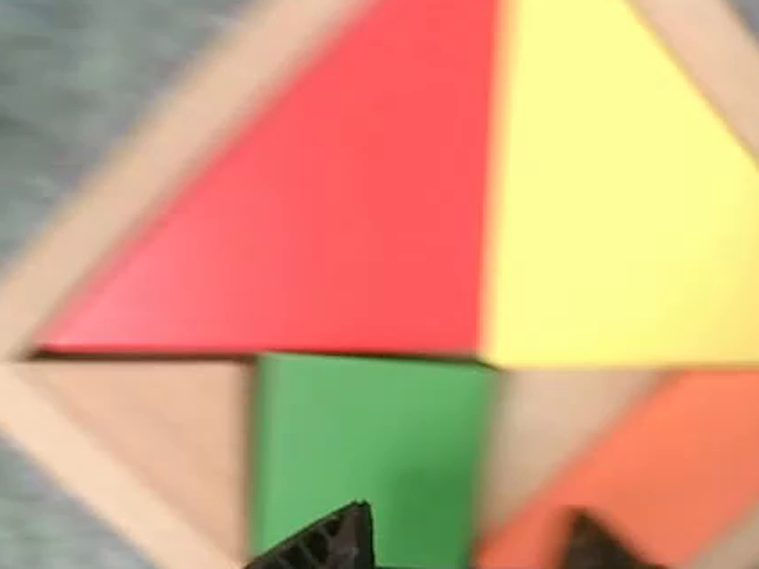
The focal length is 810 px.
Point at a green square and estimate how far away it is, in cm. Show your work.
Position in the image: (387, 432)
Opposite edges: (254, 455), (479, 468)
Size in the image = √((479 - 254)² + (468 - 455)²) = 225 px
Actual size ≈ 3.9 cm
Depth = focal length × actual size / size in the image = 810 × 3.9 / 225 = 14.0 cm
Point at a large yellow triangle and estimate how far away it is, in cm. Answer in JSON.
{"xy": [647, 244], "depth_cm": 13.5}
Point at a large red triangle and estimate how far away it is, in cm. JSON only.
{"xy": [328, 233], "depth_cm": 13.4}
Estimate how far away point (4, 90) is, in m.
0.131
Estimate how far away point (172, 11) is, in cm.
12.8
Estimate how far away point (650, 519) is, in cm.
14.9
